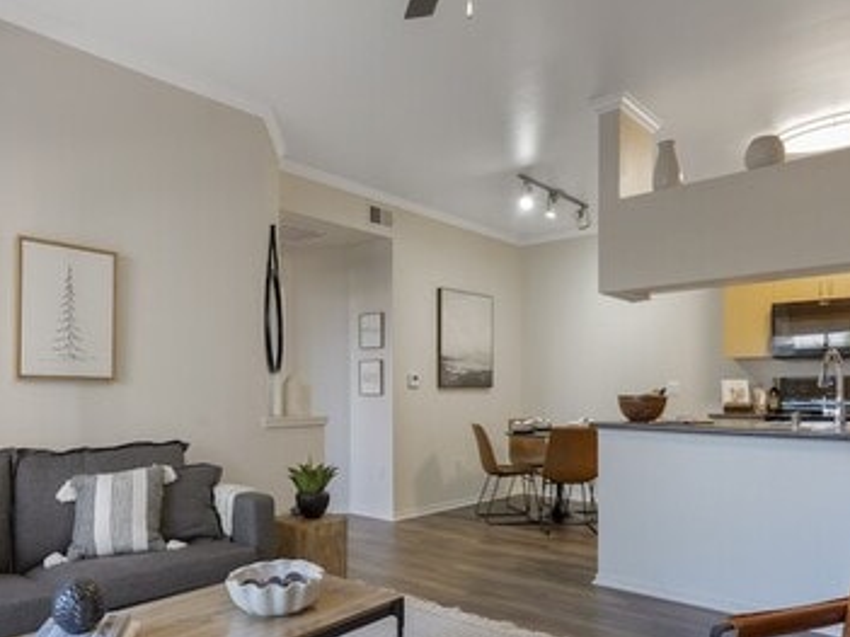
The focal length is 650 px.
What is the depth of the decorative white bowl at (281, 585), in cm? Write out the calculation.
Edges: (224, 586), (325, 576)
Actual size ≈ 30.2 cm
Size in pixels = sqrt((325 - 224)^2 + (586 - 576)^2) = 101 px
Depth = focal length * actual size / size in pixels = 650 * 30.2 / 101 = 194.4 cm
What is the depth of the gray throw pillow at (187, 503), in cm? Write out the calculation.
Edges: (191, 464), (191, 543)
Actual size ≈ 36.1 cm
Size in pixels = 543 - 464 = 79 px
Depth = focal length * actual size / size in pixels = 650 * 36.1 / 79 = 297.0 cm
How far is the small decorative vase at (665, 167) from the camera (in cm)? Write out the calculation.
Edges: (666, 139), (666, 188)
Actual size ≈ 28.3 cm
Size in pixels = 188 - 139 = 49 px
Depth = focal length * actual size / size in pixels = 650 * 28.3 / 49 = 375.4 cm
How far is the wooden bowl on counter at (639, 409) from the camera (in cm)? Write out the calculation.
Edges: (618, 405), (667, 402)
Actual size ≈ 30.0 cm
Size in pixels = sqrt((667 - 618)^2 + (405 - 402)^2) = 49 px
Depth = focal length * actual size / size in pixels = 650 * 30.0 / 49 = 398.0 cm
